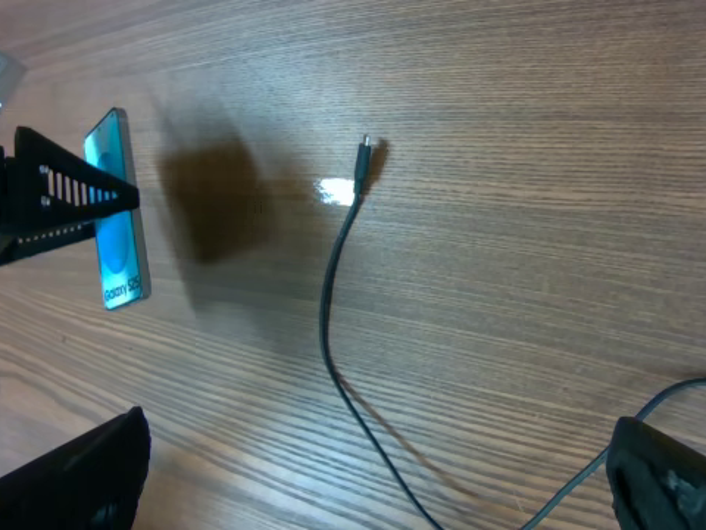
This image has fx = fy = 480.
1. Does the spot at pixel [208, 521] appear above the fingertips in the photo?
no
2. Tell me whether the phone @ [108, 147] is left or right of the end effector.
left
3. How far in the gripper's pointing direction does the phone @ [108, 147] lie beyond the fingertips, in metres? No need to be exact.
0.28
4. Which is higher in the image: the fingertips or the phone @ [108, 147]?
the phone @ [108, 147]
